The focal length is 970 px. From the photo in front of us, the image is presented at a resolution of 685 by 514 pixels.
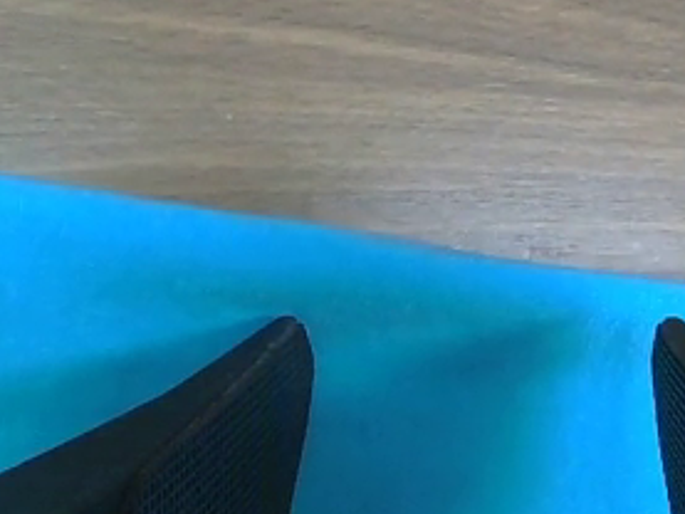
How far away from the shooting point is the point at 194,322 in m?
0.155

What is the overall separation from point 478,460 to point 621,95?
0.233 ft

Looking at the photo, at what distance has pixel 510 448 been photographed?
166 mm

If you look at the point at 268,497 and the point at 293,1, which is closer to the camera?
the point at 268,497

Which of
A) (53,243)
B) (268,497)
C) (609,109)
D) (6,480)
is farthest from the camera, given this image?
(609,109)

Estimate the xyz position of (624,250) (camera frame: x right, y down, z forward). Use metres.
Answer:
(0.051, -0.001, 0.172)

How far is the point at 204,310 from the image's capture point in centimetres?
15.5

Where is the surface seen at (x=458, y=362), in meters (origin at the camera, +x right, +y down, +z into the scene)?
(0.020, 0.018, 0.164)

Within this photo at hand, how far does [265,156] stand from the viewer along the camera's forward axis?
0.158 m

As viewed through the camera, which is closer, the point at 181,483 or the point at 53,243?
the point at 181,483

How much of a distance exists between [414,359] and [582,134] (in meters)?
0.051

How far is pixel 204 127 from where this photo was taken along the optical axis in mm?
156

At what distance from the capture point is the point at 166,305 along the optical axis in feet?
0.505

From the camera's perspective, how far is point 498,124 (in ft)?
0.548

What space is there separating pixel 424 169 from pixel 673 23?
58mm

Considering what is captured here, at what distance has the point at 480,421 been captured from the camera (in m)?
0.165

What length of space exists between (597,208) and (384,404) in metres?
0.052

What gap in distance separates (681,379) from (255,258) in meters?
0.070

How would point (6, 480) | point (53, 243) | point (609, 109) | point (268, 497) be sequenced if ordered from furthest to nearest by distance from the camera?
point (609, 109), point (53, 243), point (268, 497), point (6, 480)

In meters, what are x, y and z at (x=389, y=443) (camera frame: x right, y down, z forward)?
(0.008, 0.031, 0.161)

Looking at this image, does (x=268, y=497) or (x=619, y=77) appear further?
(x=619, y=77)

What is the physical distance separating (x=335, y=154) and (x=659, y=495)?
8.5 centimetres

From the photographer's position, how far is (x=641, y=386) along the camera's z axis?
0.171 meters
